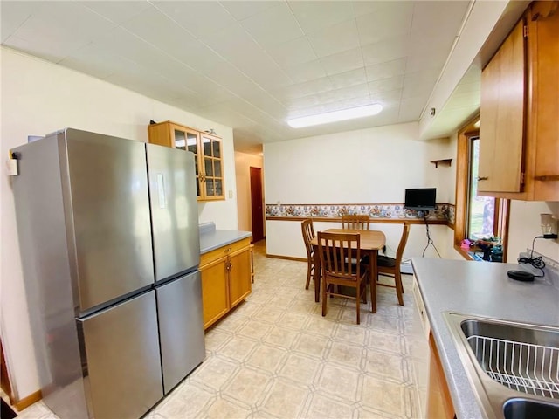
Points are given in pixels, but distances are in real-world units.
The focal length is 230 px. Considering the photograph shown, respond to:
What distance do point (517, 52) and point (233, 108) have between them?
243 cm

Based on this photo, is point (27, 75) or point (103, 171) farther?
point (27, 75)

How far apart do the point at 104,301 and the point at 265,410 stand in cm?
119

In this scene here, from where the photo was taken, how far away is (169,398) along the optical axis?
1603mm

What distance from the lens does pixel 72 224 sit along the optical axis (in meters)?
1.15

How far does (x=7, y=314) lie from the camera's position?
1.49 meters

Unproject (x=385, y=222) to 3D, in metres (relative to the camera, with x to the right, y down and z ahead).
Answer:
(1.75, 0.21, 3.80)

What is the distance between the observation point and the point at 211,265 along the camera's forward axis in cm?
222

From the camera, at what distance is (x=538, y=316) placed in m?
0.95

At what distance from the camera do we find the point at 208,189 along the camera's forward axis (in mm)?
2693

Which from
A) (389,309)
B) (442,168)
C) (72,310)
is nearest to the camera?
(72,310)

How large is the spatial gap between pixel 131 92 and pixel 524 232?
3300mm

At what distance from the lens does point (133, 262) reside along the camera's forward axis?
1389 millimetres

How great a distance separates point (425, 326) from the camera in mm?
1120

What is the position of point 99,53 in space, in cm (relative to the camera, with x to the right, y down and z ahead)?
(-126, -109, 161)

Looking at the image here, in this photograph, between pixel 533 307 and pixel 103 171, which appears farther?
pixel 103 171

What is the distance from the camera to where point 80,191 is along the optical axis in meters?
1.17

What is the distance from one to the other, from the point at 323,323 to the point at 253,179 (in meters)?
4.62

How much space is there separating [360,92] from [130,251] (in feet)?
8.21

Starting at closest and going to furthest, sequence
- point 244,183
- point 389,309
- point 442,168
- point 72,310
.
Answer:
point 72,310 → point 389,309 → point 442,168 → point 244,183

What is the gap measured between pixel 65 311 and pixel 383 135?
4154 millimetres

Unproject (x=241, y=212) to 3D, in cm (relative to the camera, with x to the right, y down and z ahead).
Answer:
(-95, 8, 575)
